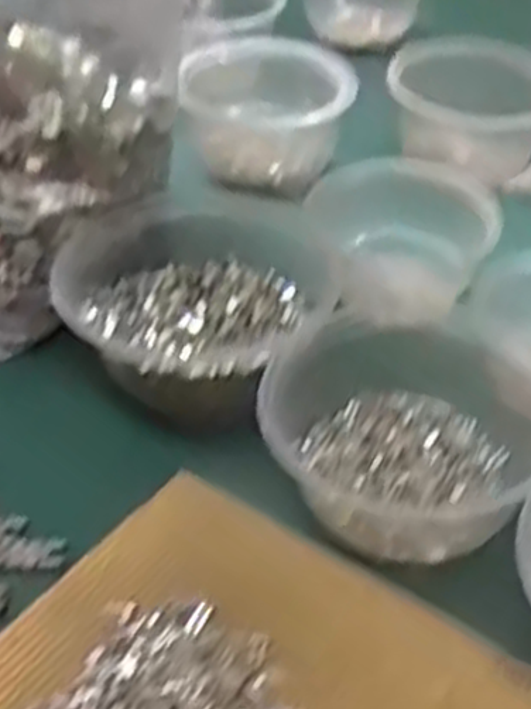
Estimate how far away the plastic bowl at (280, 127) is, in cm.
68.0
